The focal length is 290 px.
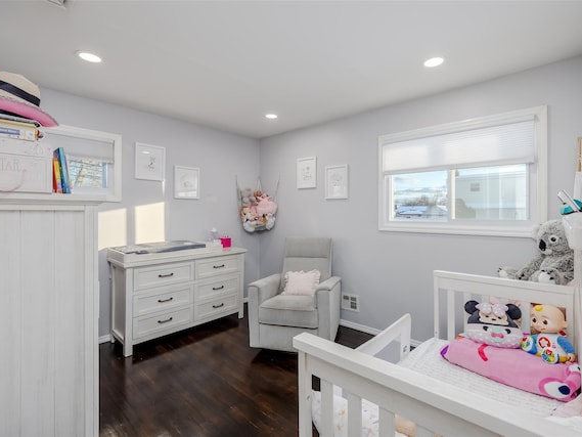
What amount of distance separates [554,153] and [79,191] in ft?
13.2

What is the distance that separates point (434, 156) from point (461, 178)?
1.06 ft

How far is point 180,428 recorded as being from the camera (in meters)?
1.79

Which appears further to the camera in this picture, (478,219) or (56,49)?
(478,219)

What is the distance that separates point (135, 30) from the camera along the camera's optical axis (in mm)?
1820

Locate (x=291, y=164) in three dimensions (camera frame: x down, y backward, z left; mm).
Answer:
(-731, -3956, -8)

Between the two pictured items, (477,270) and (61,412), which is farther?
(477,270)

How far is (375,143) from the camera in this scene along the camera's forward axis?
122 inches

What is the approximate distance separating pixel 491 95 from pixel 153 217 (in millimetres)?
3498

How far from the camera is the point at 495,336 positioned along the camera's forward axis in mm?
1527

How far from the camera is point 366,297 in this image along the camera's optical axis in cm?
314

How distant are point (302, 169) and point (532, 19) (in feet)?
8.32

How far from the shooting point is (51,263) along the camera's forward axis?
3.94 feet

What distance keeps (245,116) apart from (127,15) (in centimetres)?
174

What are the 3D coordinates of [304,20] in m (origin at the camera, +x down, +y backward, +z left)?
(-1.14, -1.69, -0.08)

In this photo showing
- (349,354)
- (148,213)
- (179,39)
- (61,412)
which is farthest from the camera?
(148,213)

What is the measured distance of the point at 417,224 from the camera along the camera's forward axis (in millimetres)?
2827

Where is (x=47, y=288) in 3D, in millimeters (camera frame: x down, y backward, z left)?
(272, -1191, 950)

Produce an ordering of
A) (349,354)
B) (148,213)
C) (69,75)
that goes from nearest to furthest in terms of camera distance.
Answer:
(349,354), (69,75), (148,213)

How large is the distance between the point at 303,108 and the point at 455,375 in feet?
8.77

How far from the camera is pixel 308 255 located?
3.40 metres

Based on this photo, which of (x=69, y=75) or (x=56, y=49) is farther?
(x=69, y=75)

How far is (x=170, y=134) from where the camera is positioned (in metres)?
3.49
